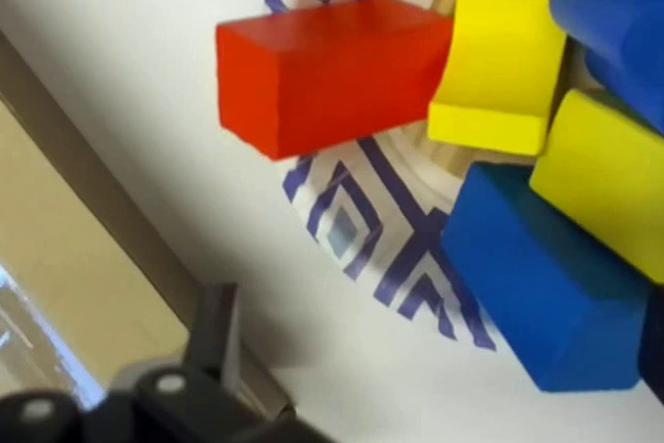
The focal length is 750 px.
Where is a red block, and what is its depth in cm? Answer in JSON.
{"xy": [328, 69], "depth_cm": 18.1}
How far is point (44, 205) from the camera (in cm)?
24.7
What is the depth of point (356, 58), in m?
0.184
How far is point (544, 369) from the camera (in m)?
0.176
